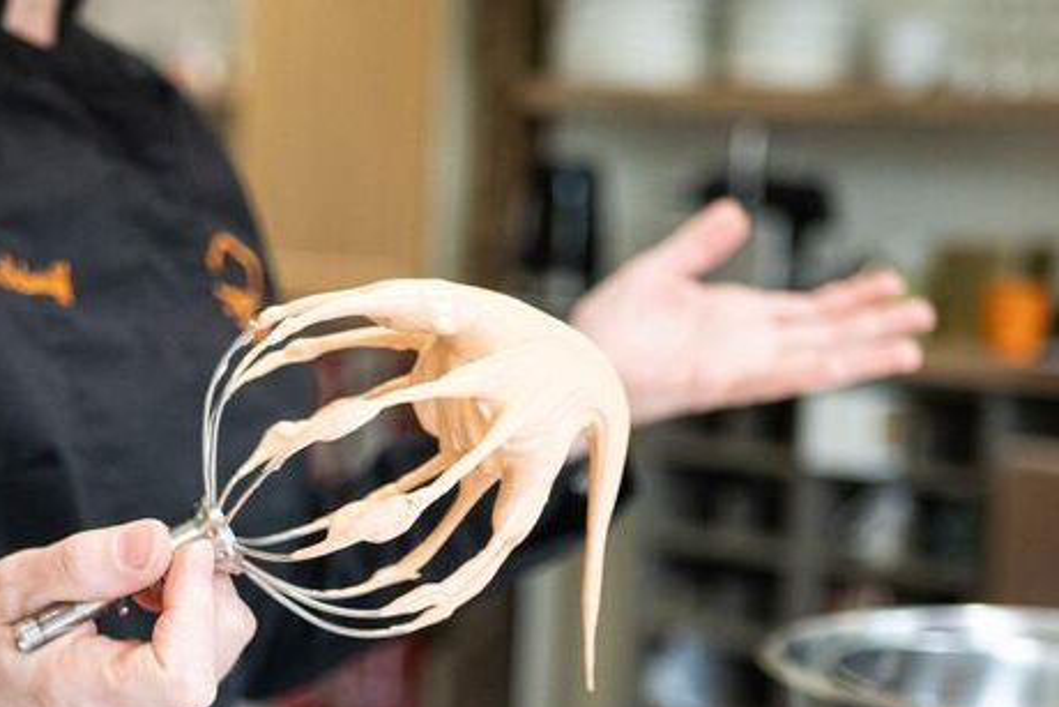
### The orange container on shelf width? (in cm)
8

### Between the orange container on shelf and the metal whisk handle at <84, 611>, which is further from where the shot was taken?
orange container on shelf

### Not the pixel distance, the real one: how far is the metal whisk handle at <84, 611> from the orange container on shelf at <1016, 316>? (in cm)
217

